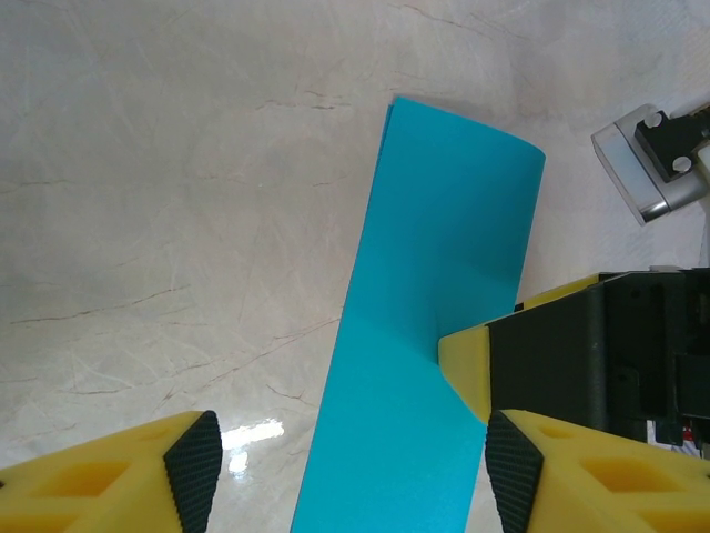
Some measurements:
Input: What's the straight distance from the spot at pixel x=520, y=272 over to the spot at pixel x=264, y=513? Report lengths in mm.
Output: about 176 mm
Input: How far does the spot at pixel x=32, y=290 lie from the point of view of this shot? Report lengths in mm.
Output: about 108 mm
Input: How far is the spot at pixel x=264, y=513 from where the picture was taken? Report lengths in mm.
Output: about 161 mm
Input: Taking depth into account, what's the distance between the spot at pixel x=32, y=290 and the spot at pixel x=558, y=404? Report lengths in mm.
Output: about 153 mm
